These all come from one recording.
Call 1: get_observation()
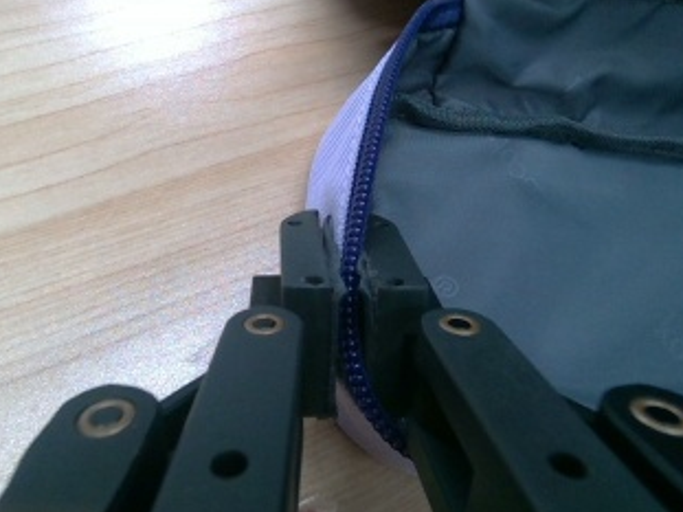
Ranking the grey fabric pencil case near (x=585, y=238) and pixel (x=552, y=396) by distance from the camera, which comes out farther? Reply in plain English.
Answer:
Looking at the grey fabric pencil case near (x=585, y=238) and pixel (x=552, y=396), the one further back is the grey fabric pencil case near (x=585, y=238).
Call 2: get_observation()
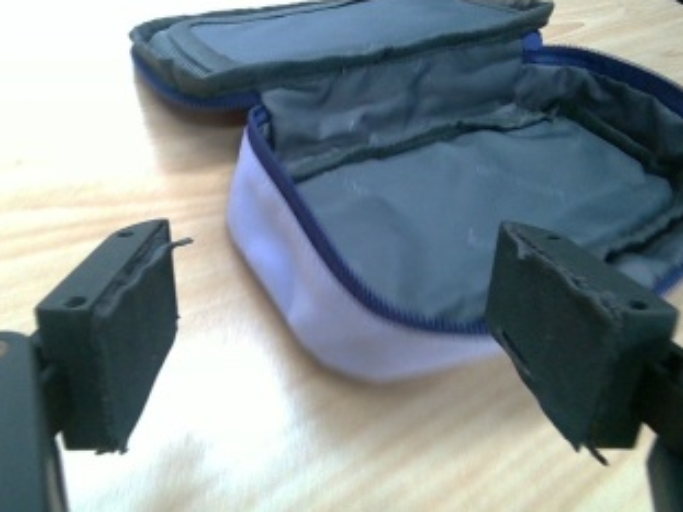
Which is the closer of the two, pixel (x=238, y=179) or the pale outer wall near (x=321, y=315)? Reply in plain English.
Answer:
The nearer to the camera, of pixel (x=238, y=179) and the pale outer wall near (x=321, y=315), is the pale outer wall near (x=321, y=315).
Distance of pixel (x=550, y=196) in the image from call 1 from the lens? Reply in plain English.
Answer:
The distance between the lens and pixel (x=550, y=196) in the image from call 1 is 0.136 meters.
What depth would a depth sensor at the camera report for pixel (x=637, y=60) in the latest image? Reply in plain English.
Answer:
The camera's distance to pixel (x=637, y=60) in the latest image comes out to 0.366 meters.
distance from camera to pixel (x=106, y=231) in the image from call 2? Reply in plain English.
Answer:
The camera is separated from pixel (x=106, y=231) in the image from call 2 by 0.173 meters.
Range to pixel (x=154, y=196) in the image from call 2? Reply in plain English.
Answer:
The distance between the lens and pixel (x=154, y=196) in the image from call 2 is 0.188 meters.
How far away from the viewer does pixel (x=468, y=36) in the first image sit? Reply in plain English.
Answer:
Seen from the camera, pixel (x=468, y=36) in the first image lies at a depth of 0.143 meters.
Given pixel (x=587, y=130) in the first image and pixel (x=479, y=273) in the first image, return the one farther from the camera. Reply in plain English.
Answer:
Between pixel (x=587, y=130) in the first image and pixel (x=479, y=273) in the first image, the one lying at greater depth is pixel (x=587, y=130) in the first image.
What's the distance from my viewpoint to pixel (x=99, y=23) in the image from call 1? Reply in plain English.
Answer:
The distance between the lens and pixel (x=99, y=23) in the image from call 1 is 0.142 meters.
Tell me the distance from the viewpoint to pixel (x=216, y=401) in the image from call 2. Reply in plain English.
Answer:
The distance between the lens and pixel (x=216, y=401) in the image from call 2 is 0.147 meters.
